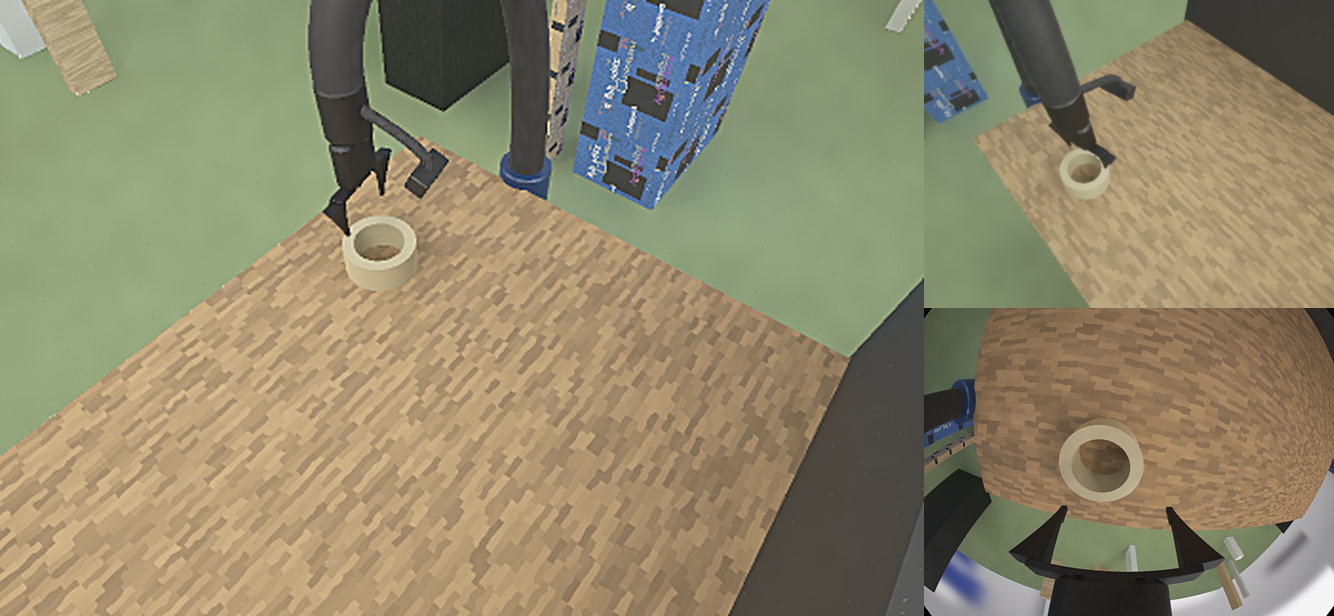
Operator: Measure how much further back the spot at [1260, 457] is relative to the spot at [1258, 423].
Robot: Roughly 34 millimetres.
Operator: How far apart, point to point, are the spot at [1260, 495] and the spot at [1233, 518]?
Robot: Roughly 102 millimetres.
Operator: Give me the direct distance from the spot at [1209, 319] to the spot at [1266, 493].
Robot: Roughly 443 millimetres.
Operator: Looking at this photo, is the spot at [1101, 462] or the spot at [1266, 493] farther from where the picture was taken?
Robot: The spot at [1266, 493].
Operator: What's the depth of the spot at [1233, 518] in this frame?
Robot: Roughly 339 millimetres.
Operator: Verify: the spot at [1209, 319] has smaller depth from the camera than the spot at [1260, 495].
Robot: Yes.
